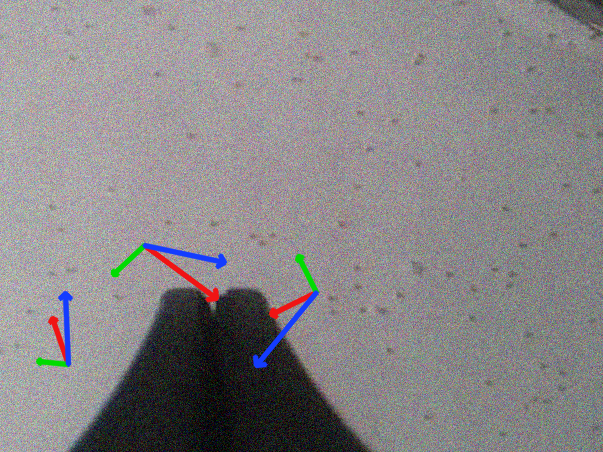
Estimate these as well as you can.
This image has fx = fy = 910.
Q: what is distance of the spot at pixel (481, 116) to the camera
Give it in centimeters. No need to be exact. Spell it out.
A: twenty-nine centimetres
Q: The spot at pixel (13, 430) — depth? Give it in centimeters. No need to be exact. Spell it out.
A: twenty-nine centimetres
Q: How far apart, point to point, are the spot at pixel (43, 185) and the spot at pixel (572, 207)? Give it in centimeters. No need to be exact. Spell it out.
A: sixteen centimetres
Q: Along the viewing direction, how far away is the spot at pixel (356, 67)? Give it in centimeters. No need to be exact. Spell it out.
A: twenty-eight centimetres
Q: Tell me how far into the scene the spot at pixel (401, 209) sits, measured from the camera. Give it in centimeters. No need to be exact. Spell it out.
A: twenty-nine centimetres
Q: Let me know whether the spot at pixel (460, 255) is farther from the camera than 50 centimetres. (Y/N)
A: N
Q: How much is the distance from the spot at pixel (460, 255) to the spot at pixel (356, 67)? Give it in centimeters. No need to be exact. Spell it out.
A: seven centimetres
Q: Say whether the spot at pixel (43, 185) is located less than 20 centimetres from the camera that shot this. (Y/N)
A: N
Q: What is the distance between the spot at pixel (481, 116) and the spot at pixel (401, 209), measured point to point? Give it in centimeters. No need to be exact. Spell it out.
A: four centimetres
